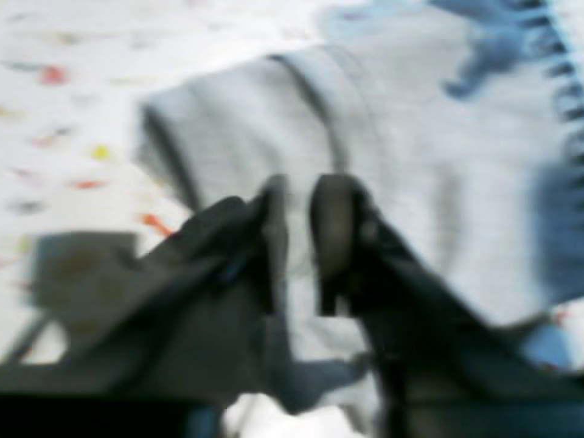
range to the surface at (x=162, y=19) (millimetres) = 200
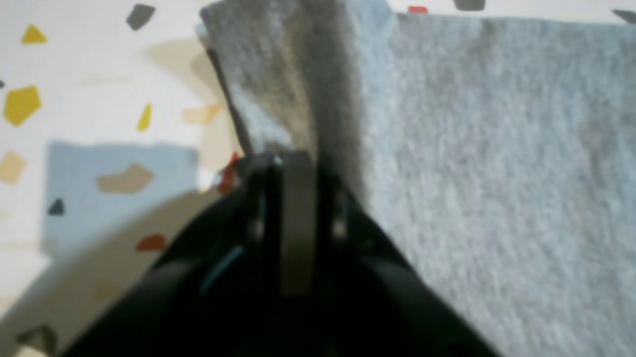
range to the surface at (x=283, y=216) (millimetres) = 97
